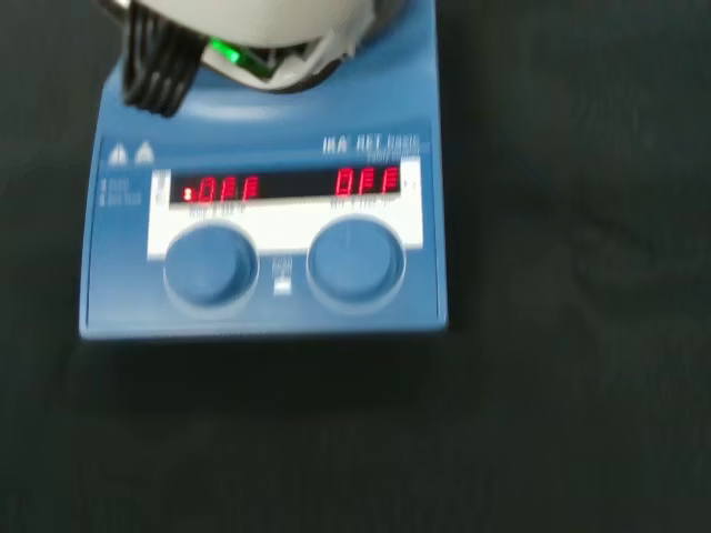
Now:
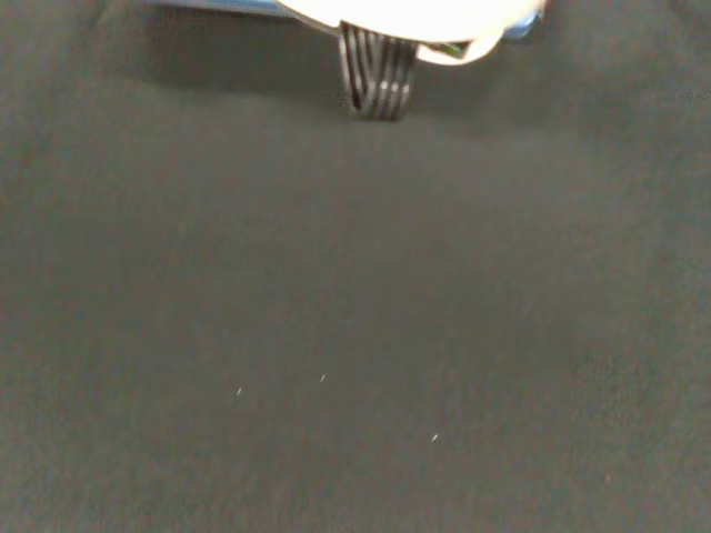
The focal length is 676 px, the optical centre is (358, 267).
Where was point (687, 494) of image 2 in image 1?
out of view
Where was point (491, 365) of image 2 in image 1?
out of view
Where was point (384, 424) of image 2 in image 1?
out of view
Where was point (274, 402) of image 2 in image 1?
out of view
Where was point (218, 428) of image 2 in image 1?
out of view
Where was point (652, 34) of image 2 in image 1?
[553, 308]
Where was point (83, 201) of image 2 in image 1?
out of view
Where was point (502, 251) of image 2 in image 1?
out of view
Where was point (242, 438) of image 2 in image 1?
out of view
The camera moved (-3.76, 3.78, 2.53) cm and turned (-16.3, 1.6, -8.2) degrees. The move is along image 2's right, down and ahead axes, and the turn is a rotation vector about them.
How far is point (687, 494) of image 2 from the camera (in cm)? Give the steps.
Same point in image 1: out of view, so can't triangulate
Estimated depth ≈ 22.9 cm
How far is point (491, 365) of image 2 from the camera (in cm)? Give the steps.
Same point in image 1: out of view, so can't triangulate
Estimated depth ≈ 24.1 cm
